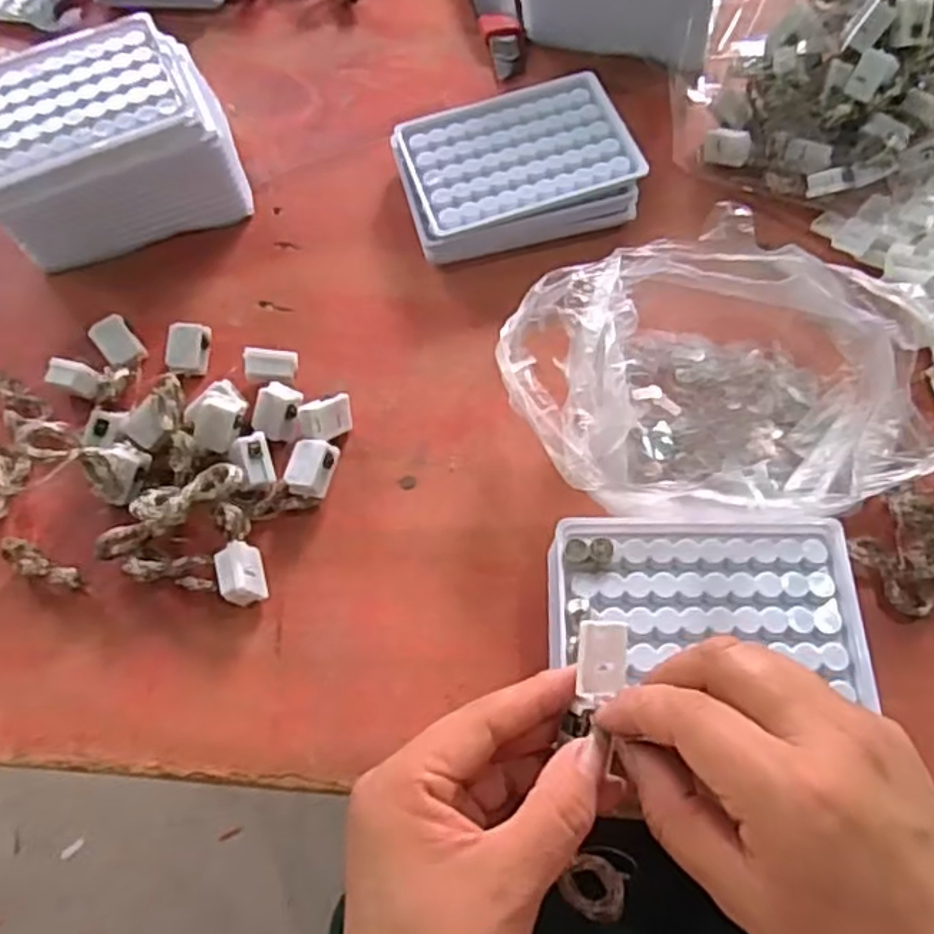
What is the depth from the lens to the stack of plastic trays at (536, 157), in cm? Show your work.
Opposite edges: (408, 207), (636, 142)
True span across the view: about 14.4 cm
Span in the image = sqrt((636 - 408)^2 + (207 - 142)^2) = 237 px
Focal length: about 810 px
Depth = focal length * true span / span in the image = 810 * 14.4 / 237 = 49.2 cm
